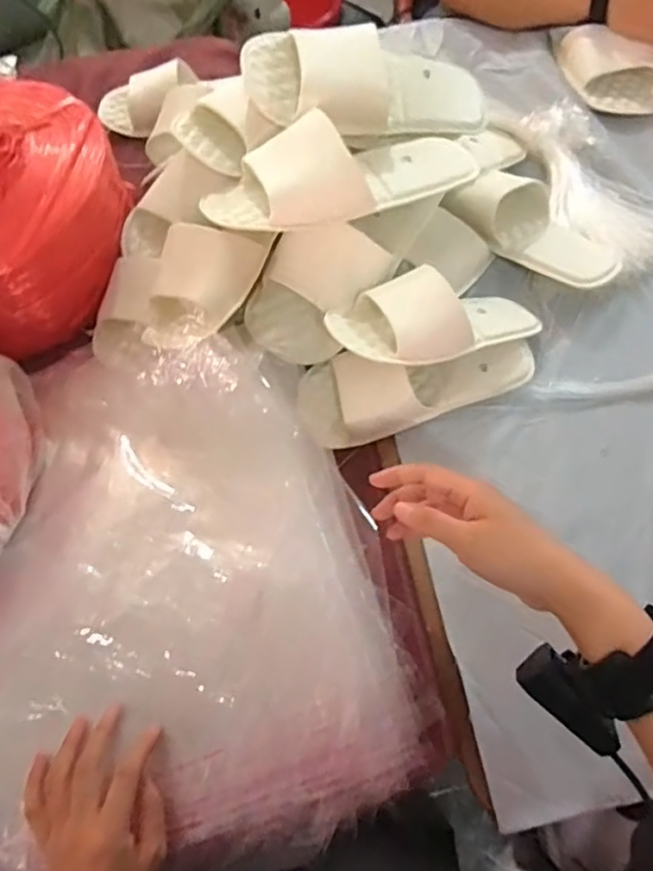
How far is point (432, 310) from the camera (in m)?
0.537
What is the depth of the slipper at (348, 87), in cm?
60.6
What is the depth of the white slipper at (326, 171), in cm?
56.0
